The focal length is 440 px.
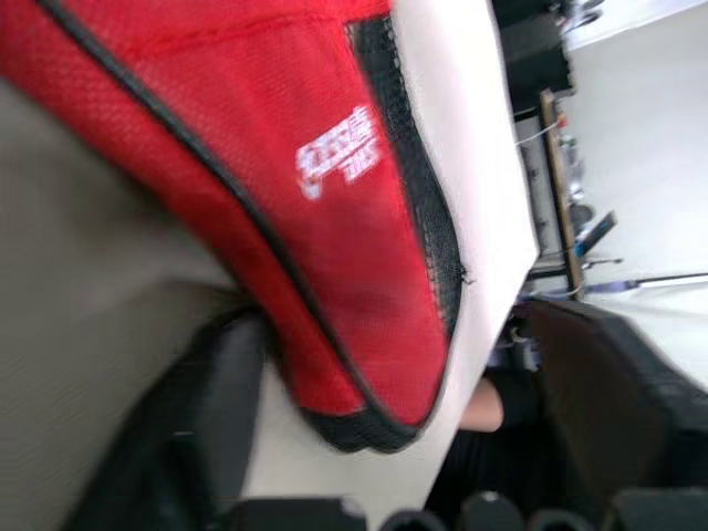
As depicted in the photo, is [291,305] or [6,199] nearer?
[6,199]

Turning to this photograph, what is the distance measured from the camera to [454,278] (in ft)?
0.639

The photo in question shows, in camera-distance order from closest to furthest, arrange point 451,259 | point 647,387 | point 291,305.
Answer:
point 647,387
point 291,305
point 451,259

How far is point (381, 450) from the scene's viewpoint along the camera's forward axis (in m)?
0.124

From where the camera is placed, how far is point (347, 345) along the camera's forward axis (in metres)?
0.105

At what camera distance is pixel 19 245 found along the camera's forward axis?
68 mm

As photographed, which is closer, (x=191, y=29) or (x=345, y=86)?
(x=191, y=29)

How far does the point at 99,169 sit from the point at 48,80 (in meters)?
0.015

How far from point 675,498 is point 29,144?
106 millimetres

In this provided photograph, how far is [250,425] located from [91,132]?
0.059 meters

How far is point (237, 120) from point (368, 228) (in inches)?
1.78

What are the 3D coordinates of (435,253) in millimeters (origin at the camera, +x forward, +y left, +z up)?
(173, -32, 5)

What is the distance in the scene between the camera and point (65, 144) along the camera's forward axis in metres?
0.075

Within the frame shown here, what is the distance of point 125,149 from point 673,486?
10.1 cm

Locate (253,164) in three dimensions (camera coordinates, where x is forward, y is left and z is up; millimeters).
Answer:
(81, 19, 19)

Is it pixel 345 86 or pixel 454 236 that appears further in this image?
pixel 454 236

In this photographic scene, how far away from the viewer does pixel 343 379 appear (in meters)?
0.103

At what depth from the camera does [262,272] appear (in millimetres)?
87

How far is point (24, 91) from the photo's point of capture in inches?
2.83

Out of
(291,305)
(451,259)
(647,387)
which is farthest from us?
(451,259)

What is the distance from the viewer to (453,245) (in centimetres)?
20.0

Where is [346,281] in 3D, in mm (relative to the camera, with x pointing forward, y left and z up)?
(105, 2, -4)

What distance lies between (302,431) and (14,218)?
0.079 meters
